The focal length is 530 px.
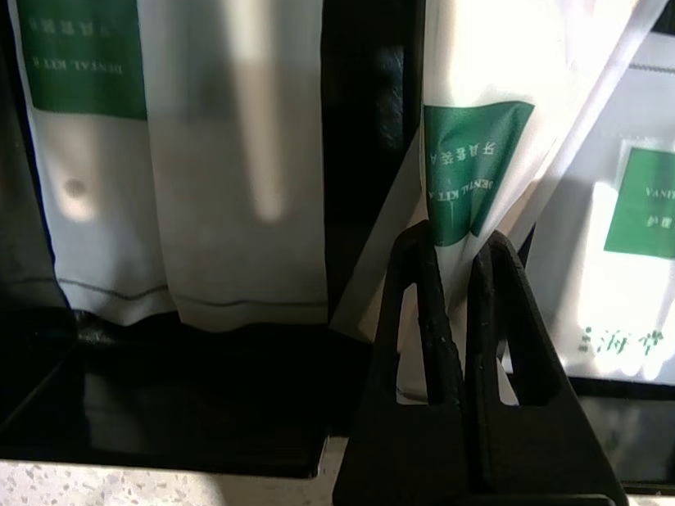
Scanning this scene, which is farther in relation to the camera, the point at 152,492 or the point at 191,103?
the point at 152,492

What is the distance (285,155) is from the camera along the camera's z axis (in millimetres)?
131

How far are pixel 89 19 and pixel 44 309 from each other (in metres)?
0.076

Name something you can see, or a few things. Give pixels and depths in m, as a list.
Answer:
- vanity-kit sachet (668, 210): 0.127 m
- toothbrush packet (476, 163): 0.117 m

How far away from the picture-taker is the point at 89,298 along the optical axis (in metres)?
0.157

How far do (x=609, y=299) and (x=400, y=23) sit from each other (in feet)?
0.298

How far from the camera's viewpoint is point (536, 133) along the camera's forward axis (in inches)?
4.65

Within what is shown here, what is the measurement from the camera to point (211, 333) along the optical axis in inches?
6.38

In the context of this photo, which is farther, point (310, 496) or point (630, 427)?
point (310, 496)

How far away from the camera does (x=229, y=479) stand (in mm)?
202

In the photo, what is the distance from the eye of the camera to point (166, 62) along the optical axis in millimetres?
121

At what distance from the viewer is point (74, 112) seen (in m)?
0.130

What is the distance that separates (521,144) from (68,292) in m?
0.128

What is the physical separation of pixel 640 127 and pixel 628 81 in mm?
11

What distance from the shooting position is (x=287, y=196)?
136mm

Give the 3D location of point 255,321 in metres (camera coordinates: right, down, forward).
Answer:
(-0.023, 0.020, 0.155)

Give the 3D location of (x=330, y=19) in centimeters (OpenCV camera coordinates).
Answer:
(-0.1, -5.2, 12.2)
